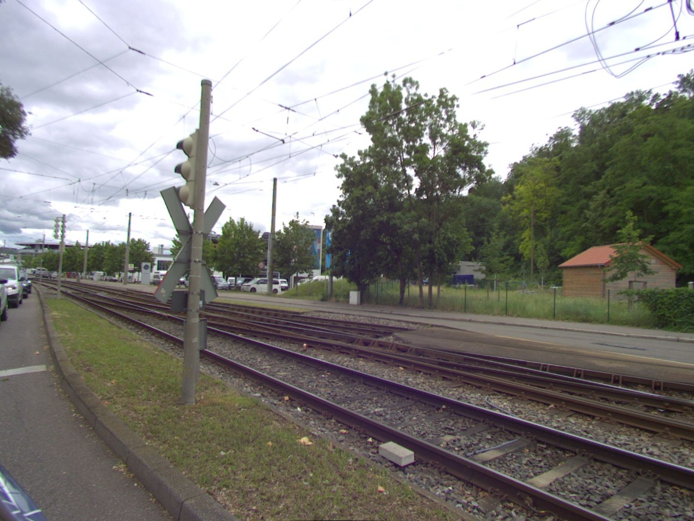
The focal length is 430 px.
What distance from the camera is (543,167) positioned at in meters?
73.3

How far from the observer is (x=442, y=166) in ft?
85.4

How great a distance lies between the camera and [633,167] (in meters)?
51.7

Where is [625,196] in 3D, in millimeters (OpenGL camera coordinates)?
(32876, 7381, -51588)

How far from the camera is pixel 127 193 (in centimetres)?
3139

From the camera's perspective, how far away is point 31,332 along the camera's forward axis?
10.1 m

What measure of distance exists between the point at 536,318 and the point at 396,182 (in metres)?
12.5

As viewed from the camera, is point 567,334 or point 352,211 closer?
point 567,334

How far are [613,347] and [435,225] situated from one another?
49.6ft

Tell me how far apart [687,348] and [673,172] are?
47.6 meters

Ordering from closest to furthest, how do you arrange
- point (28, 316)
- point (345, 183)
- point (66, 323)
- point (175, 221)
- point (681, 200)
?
point (175, 221) → point (66, 323) → point (28, 316) → point (345, 183) → point (681, 200)

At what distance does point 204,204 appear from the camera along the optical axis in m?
4.77

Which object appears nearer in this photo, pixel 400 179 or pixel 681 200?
pixel 400 179

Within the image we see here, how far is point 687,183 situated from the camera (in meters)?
51.6

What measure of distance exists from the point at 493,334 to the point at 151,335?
984 cm

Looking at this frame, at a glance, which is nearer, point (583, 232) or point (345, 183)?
point (345, 183)

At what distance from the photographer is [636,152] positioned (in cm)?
5055

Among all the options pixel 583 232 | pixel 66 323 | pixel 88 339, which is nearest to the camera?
pixel 88 339

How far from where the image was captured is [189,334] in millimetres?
12318

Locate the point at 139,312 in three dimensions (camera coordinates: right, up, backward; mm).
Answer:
(-8837, -2138, -18280)

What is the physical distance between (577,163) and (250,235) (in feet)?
167

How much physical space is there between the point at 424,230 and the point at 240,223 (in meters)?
29.5

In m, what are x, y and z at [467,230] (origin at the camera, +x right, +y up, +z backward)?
(7.73, 1.84, -27.81)
